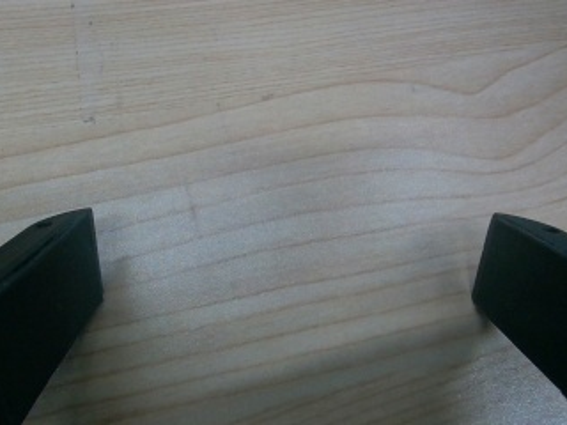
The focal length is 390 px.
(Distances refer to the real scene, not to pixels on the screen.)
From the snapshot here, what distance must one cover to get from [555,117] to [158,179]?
127mm

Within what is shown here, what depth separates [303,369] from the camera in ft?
0.305

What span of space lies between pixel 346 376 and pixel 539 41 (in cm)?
13.5

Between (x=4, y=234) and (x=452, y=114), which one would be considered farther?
(x=452, y=114)

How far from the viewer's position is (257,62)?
5.14 inches

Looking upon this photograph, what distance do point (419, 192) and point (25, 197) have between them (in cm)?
11.4

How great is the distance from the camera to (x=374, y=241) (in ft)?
0.354

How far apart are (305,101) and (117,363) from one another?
93mm

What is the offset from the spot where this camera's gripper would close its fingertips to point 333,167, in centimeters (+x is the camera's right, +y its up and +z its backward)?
(1.5, 2.1, -0.2)

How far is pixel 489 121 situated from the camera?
12.8cm

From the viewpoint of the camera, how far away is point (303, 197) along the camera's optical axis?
11.2 cm

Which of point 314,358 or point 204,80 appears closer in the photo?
point 314,358

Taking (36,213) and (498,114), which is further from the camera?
(498,114)

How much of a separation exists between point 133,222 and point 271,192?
4.0cm

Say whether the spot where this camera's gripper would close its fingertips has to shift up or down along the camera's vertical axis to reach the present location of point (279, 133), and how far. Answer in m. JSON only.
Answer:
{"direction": "up", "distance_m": 0.032}

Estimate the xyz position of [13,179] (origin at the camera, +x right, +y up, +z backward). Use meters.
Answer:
(-0.079, 0.010, -0.106)

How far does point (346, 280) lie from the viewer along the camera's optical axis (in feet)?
0.337

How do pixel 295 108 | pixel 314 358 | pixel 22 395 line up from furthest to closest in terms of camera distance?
1. pixel 295 108
2. pixel 314 358
3. pixel 22 395

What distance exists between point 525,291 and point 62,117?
13.1 centimetres

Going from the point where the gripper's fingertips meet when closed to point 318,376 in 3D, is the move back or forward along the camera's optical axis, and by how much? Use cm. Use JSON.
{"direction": "back", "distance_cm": 2.1}

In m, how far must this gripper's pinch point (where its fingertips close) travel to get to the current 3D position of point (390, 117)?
0.052

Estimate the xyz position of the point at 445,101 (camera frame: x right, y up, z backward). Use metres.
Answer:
(0.052, 0.036, -0.129)

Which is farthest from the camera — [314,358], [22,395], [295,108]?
[295,108]

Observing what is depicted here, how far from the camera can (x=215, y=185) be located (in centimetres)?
11.1

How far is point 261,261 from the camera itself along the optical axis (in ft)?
0.338

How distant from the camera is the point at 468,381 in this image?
0.313ft

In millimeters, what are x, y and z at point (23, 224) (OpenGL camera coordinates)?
(-73, -3, -101)
